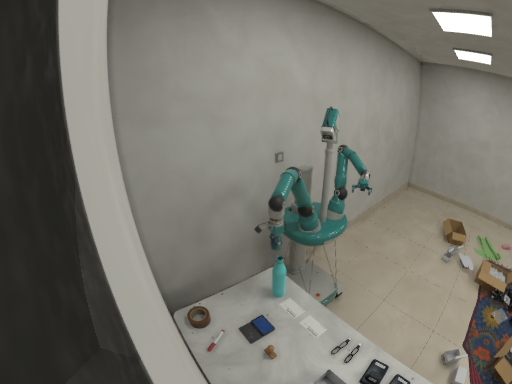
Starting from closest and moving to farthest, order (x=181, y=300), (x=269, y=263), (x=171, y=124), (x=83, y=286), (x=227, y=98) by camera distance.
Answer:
(x=83, y=286) → (x=171, y=124) → (x=227, y=98) → (x=181, y=300) → (x=269, y=263)

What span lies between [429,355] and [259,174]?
7.084ft

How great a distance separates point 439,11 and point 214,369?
2.882m

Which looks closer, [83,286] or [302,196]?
[83,286]

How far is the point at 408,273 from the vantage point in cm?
211.2

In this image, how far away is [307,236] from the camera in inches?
58.87

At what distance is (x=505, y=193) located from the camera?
2.434 m

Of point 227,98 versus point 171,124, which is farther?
point 227,98

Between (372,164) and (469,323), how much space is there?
2.398 m

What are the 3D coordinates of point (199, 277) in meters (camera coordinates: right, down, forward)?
(-0.476, 0.721, 1.813)

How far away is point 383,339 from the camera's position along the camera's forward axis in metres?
1.456

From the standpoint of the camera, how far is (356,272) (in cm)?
225.4

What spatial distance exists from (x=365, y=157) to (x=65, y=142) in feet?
9.984

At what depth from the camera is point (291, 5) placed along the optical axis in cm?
143.0

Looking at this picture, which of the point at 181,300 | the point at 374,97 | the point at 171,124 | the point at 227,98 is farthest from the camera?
the point at 374,97

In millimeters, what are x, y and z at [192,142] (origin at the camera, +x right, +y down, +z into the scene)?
(-407, -317, 1418)

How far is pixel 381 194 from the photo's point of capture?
3.490m

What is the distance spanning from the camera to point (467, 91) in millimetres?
2651

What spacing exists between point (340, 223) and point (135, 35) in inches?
72.07

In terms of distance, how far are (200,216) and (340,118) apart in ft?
5.538

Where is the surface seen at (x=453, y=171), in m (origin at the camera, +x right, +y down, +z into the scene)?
(3.877, -0.402, 3.345)

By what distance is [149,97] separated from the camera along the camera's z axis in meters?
1.160

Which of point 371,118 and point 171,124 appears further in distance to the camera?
point 371,118
